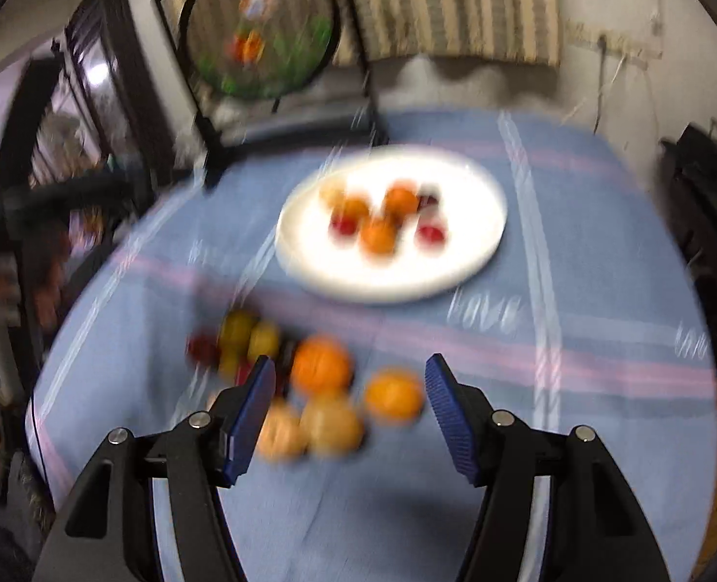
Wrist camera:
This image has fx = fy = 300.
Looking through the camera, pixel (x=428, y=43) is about 672 mm away.
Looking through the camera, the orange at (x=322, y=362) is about 216 mm away.
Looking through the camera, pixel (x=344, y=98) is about 411 mm away.
